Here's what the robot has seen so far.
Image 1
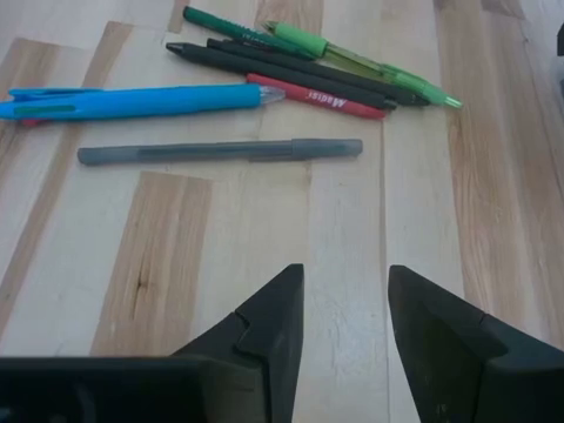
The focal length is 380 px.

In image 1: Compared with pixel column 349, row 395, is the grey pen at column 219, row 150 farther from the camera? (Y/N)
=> Y
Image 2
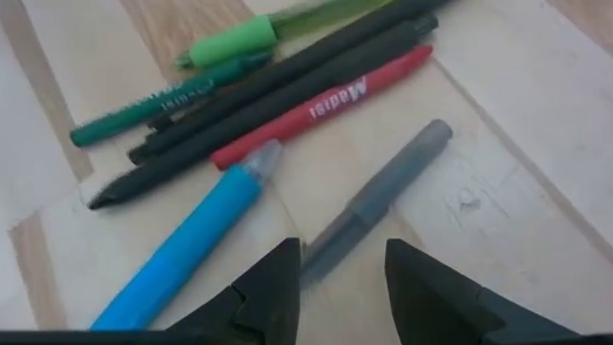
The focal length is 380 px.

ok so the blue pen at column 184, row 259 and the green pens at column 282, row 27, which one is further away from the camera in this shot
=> Looks like the green pens.
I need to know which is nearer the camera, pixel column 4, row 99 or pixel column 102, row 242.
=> The nearer one is pixel column 102, row 242.
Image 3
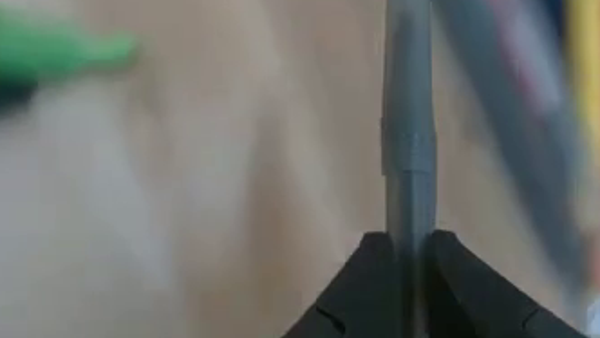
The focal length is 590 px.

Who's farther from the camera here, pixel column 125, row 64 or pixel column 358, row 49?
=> Pixel column 358, row 49 is the more distant one.
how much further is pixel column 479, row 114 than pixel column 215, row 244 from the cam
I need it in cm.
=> Pixel column 479, row 114 sits 3.5 cm further back.
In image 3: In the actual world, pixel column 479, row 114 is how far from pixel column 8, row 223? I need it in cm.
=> Estimated: 13.0 cm.
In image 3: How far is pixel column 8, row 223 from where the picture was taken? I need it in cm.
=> Estimated at 12.8 cm.
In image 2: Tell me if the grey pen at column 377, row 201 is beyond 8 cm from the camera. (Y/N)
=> Y
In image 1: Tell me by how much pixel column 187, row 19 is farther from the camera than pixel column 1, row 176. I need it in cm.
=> Around 5.5 cm deeper.
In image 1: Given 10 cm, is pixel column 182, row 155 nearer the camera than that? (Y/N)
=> N
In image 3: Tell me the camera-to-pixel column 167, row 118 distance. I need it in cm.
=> The camera is 14.4 cm from pixel column 167, row 118.
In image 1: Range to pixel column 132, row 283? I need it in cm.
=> Pixel column 132, row 283 sits about 18.1 cm away.
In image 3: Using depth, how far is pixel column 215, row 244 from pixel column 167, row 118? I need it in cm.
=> 3.3 cm or so.
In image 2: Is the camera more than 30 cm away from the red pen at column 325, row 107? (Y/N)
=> N
